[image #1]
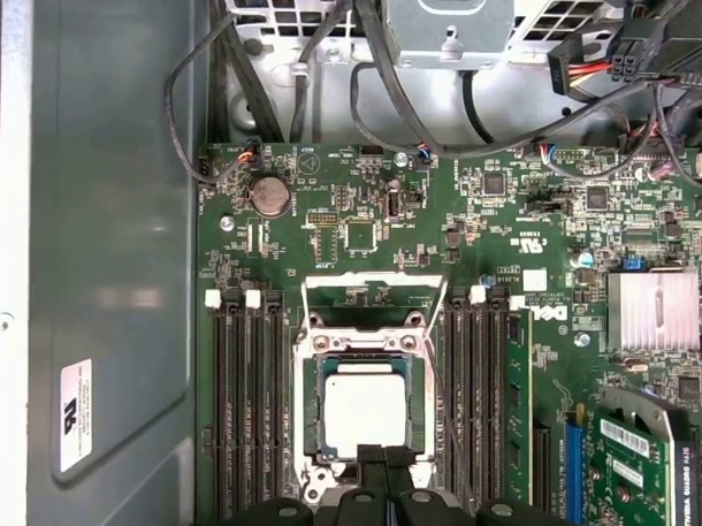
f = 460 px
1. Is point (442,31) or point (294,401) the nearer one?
point (442,31)
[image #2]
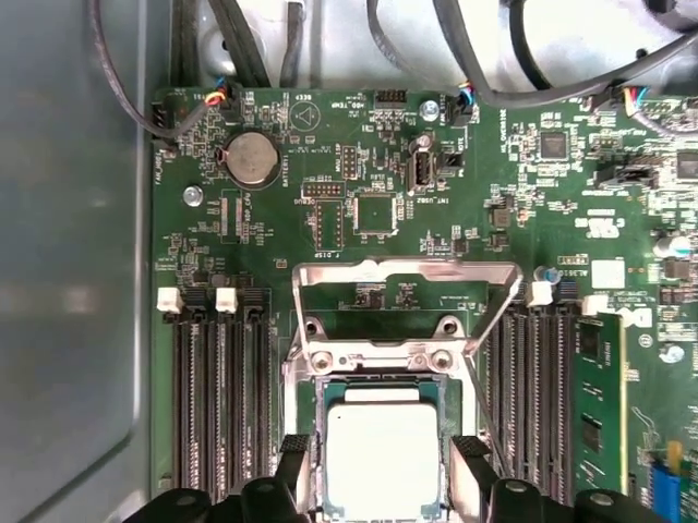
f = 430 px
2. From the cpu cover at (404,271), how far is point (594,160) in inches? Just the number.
3.6
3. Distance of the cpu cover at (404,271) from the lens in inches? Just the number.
6.8
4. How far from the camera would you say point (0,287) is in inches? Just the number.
3.8
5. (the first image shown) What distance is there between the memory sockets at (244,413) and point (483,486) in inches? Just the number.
5.3
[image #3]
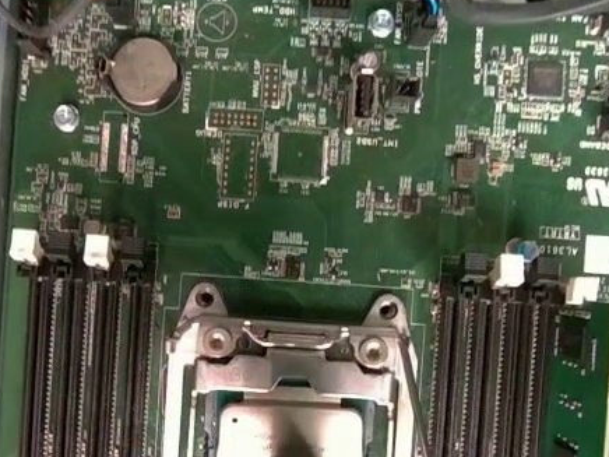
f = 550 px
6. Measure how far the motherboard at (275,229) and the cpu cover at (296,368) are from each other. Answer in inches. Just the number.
1.7
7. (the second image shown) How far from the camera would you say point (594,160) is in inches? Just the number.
7.0
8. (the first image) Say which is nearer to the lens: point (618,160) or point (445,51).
point (445,51)
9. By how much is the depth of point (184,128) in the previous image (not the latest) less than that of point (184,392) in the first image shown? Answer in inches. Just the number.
3.0
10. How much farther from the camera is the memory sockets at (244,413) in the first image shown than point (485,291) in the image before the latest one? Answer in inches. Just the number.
2.7
